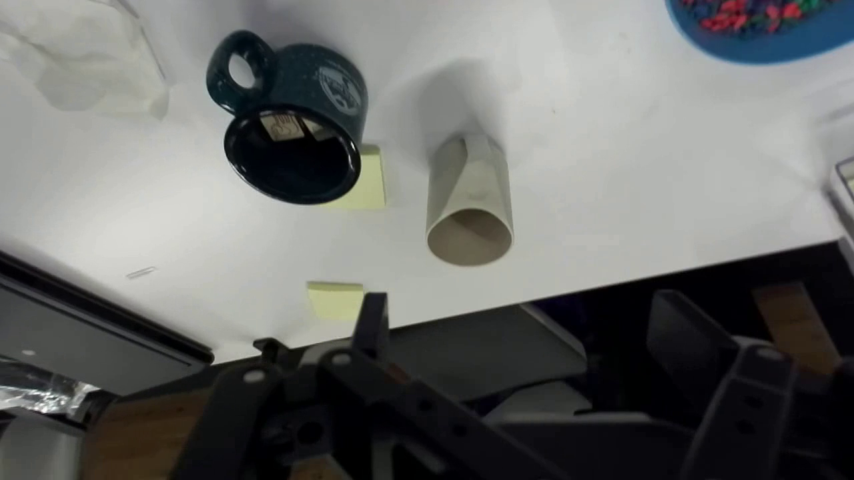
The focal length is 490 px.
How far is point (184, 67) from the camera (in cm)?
41.8
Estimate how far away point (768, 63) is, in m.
0.329
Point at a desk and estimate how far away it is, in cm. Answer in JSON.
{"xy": [634, 166], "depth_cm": 49.5}
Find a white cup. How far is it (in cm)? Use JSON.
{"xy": [470, 194], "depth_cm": 40.6}
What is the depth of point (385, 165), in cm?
50.1
